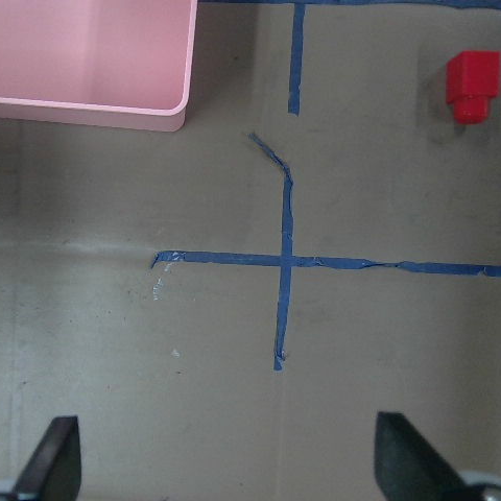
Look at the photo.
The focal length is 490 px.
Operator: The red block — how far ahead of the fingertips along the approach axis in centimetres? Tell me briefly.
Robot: Estimated 26.6 centimetres.
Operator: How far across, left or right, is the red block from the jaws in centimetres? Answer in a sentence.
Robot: It comes to 22.5 centimetres to the right.
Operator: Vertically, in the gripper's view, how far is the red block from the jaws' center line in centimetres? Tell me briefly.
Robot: Roughly 17.8 centimetres up.
